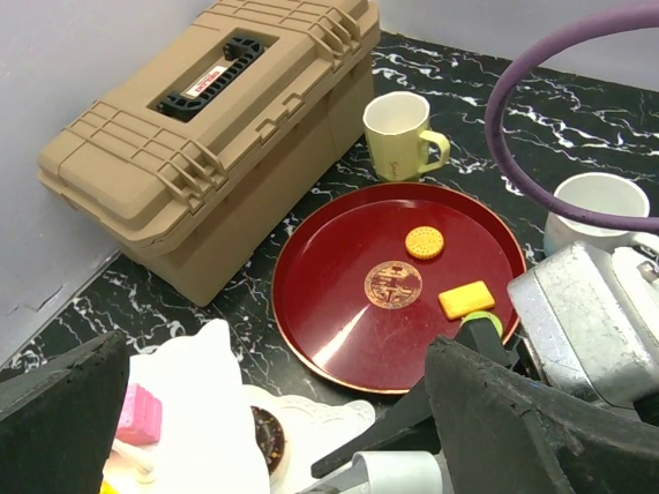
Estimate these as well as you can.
the cream-yellow mug seen at [398, 133] span across: 7.9 centimeters
length estimate for the cream-yellow mug seen at [398, 133]: 11.6 centimeters
camera range to the white mug seen at [603, 193]: 53.1 centimeters
line length the cream-yellow mug seen at [398, 133] to the pink cake seen at [140, 420]: 47.1 centimeters
nearest pick (the pink cake, the cream-yellow mug seen at [398, 133]): the pink cake
